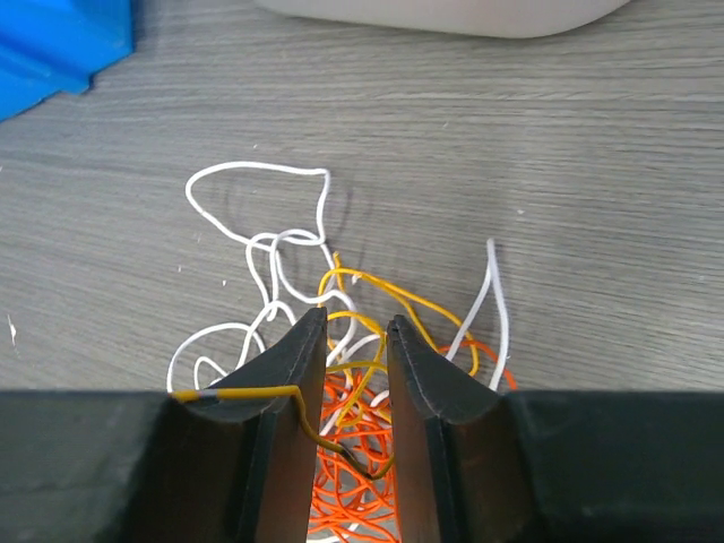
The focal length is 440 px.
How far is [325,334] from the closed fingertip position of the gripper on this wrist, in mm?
13

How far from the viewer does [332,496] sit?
20.1 centimetres

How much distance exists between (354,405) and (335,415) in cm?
1.0

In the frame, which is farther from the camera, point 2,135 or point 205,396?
point 2,135

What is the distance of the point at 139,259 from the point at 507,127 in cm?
22.6

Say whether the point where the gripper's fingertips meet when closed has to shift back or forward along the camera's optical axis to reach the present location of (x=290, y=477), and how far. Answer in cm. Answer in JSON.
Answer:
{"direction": "back", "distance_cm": 7.0}

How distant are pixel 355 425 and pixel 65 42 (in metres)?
0.276

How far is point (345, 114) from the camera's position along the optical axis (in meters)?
0.224

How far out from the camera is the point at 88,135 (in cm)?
30.0

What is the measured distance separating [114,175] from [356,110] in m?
0.174

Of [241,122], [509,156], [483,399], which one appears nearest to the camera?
[483,399]

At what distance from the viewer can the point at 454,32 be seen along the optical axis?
0.190 metres

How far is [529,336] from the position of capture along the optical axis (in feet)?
0.604

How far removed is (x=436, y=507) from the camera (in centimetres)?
6.4

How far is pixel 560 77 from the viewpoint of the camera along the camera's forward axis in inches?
7.27

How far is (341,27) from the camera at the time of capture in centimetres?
22.8

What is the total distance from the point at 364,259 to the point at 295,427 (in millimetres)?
135

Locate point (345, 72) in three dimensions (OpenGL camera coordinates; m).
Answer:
(-0.009, 0.101, -0.225)

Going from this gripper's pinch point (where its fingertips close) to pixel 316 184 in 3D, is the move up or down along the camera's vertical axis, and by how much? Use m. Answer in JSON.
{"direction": "up", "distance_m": 0.062}

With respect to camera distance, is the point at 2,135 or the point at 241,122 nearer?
the point at 241,122

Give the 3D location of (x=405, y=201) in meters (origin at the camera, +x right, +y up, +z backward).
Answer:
(0.020, 0.033, -0.209)

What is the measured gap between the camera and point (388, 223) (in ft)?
0.694

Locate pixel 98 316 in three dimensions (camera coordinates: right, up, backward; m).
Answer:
(-0.173, -0.029, -0.287)

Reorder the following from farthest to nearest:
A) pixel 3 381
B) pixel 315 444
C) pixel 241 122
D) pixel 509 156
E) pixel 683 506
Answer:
pixel 3 381 > pixel 241 122 > pixel 509 156 > pixel 315 444 > pixel 683 506

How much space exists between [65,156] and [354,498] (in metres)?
0.298

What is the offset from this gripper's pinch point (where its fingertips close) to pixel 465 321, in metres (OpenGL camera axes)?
(0.047, -0.004, -0.044)

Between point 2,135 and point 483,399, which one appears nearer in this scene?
point 483,399
